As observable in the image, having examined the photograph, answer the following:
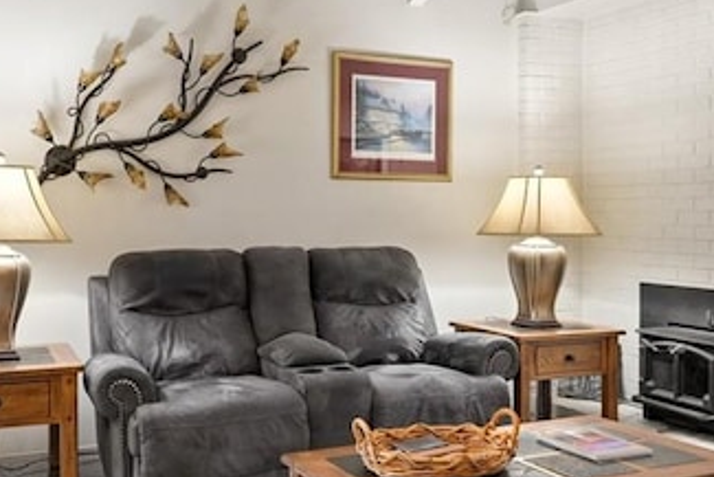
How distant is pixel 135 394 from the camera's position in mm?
3147

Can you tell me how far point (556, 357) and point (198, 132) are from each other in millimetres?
2028

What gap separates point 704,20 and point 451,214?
1.61 meters

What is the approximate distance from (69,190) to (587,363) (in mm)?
2597

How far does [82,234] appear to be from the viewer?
4014 mm

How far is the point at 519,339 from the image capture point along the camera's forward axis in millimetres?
4056

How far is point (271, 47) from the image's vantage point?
4.40 m

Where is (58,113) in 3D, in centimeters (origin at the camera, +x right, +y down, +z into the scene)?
(-139, -58, 394)

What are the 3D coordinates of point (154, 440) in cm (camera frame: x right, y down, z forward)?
(-73, 73, 310)

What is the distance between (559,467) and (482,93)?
295cm

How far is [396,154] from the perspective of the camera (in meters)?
4.73

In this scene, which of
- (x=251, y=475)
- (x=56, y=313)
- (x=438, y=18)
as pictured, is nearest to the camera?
(x=251, y=475)

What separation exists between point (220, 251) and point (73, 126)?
0.91 metres

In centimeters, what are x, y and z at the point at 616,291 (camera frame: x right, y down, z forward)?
(146, 29, 499)

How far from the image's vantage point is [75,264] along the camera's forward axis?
4.01 meters

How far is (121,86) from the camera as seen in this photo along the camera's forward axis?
13.3 ft

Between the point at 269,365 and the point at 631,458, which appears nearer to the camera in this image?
the point at 631,458

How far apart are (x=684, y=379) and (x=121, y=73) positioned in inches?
121

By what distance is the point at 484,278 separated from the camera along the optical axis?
16.4 ft

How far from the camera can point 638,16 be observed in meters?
4.80

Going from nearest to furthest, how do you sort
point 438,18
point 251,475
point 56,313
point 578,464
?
point 578,464 → point 251,475 → point 56,313 → point 438,18

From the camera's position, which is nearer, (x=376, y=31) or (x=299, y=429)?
(x=299, y=429)
